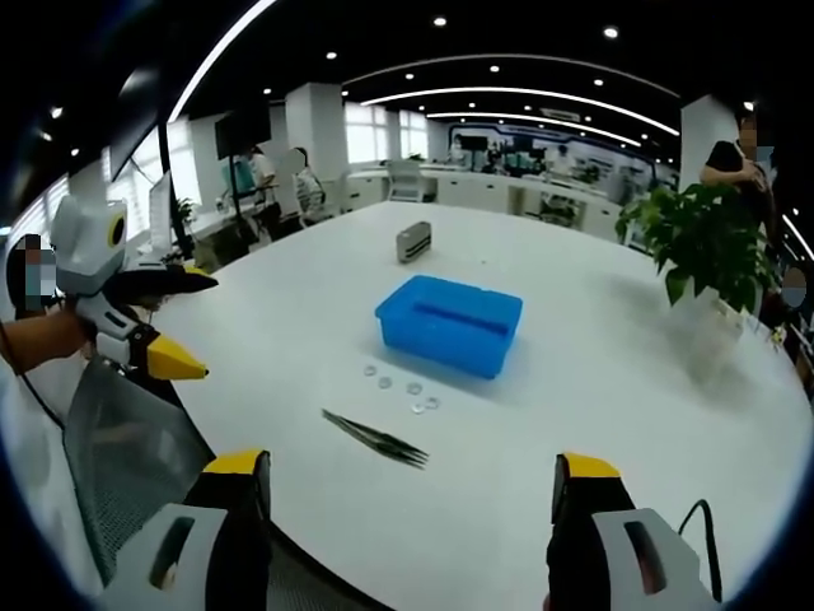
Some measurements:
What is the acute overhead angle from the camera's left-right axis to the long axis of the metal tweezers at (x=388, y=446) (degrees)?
30
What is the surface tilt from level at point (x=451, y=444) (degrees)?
0
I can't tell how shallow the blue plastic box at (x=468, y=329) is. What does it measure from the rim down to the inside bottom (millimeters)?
48
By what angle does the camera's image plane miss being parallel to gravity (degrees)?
32
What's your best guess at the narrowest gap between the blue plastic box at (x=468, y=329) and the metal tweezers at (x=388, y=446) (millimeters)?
107
